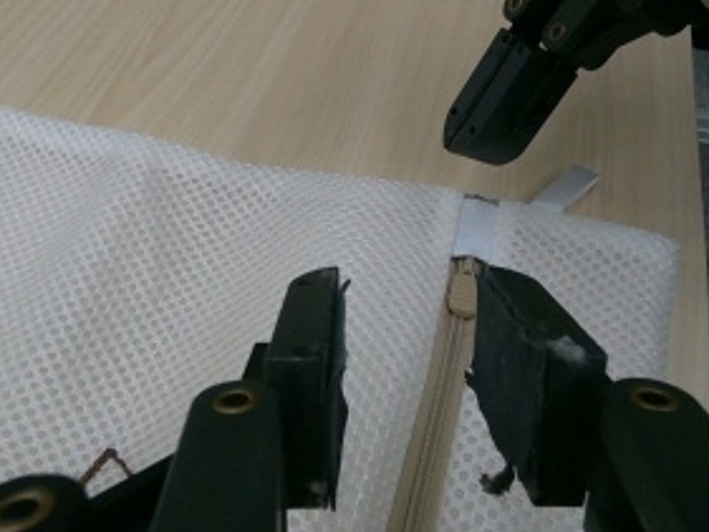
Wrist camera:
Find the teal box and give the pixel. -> no teal box visible
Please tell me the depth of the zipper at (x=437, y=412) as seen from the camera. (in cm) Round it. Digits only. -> 17
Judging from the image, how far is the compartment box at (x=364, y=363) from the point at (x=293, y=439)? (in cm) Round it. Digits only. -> not in frame
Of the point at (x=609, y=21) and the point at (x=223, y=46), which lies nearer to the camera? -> point at (x=609, y=21)
